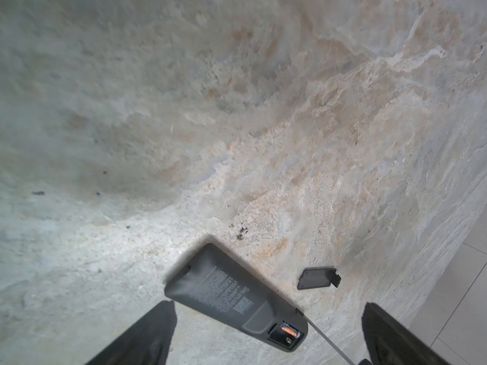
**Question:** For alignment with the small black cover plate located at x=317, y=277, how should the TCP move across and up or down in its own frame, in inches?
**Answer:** Right: 2 in and down: 4 in

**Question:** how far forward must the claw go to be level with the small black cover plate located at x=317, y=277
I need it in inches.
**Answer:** 4 in

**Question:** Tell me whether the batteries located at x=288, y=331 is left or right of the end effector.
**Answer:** Right

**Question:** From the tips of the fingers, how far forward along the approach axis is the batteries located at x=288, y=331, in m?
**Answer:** 0.07 m

